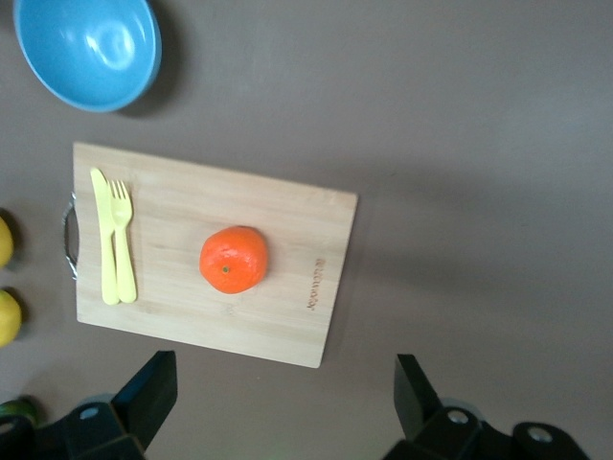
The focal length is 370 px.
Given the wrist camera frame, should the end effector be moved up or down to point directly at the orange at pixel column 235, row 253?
To aim directly at the orange at pixel column 235, row 253, the end effector must shift, in its own camera frame, up.

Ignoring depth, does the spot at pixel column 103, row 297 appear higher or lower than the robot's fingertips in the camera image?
In the camera image, the spot at pixel column 103, row 297 appears higher than the robot's fingertips.

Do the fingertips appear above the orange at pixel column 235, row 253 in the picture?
No.

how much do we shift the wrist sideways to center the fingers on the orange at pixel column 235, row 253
Lining my fingers up with the orange at pixel column 235, row 253 takes a sideways move of 6.9 cm left.

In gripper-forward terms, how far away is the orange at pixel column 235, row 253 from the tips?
To be level with the orange at pixel column 235, row 253, the gripper must still advance 23.2 cm.

